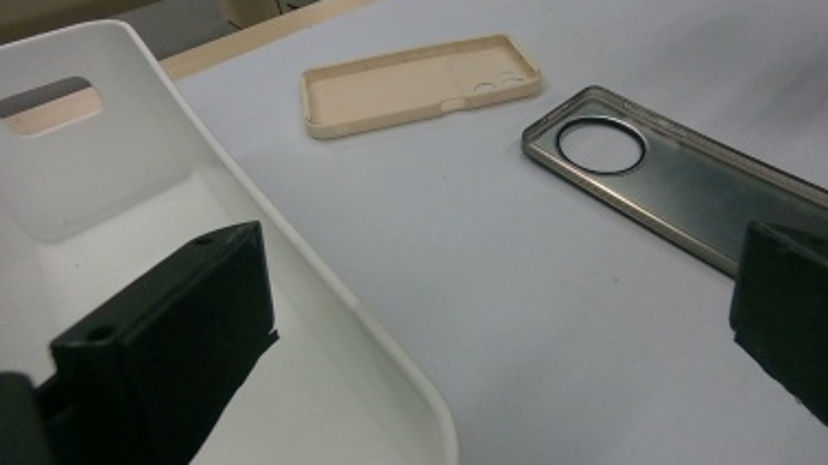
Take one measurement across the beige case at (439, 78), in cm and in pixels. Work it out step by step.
Physical span ≈ 17.1 cm
Endpoints: (303, 107), (530, 60)
Apparent span = √((530 − 303)² + (107 − 60)²) = 232 px
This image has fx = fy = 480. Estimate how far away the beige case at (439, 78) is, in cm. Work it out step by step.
Depth = focal length × physical span ÷ apparent span = 480 × 17.1 ÷ 232 = 35.4 cm
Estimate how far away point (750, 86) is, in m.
0.34
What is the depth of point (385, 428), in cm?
18.0
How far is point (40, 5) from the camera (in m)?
1.26
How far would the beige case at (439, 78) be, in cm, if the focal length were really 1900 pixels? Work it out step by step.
Depth = focal length × physical span ÷ apparent span = 1900 × 17.1 ÷ 232 = 140.0 cm
